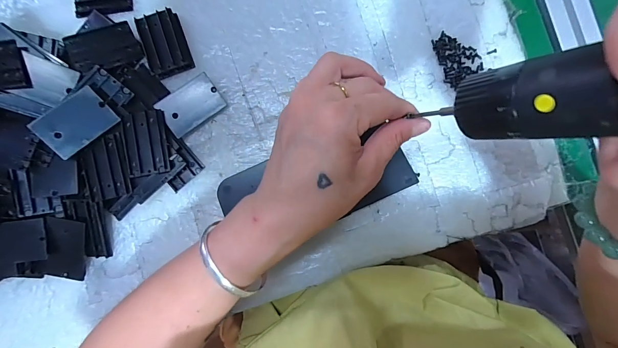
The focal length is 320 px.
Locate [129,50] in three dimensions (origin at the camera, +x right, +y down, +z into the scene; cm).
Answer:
(-16.2, -11.1, 28.5)

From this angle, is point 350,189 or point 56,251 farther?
point 56,251

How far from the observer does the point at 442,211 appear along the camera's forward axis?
11.41 inches

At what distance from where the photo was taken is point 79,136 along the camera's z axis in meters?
0.267

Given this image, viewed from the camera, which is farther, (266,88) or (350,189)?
(266,88)

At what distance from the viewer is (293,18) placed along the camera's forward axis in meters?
0.299

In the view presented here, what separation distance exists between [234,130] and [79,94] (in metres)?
0.126

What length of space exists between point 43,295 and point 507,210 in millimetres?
432

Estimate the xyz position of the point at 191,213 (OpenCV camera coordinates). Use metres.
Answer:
(-0.110, 0.036, 0.295)

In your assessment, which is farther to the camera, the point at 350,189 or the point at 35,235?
the point at 35,235

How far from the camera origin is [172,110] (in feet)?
0.940

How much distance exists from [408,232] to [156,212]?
234 mm

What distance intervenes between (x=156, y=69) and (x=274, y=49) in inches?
4.29

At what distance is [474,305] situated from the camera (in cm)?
27.0

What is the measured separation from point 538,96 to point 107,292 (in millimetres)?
354

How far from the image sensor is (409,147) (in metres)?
0.294

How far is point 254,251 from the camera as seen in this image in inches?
7.49

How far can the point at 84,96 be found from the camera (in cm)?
26.2

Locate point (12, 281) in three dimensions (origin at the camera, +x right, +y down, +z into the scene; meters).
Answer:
(-0.275, 0.100, 0.294)

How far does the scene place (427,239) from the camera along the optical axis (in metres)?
0.290

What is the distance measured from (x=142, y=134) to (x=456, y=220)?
291mm
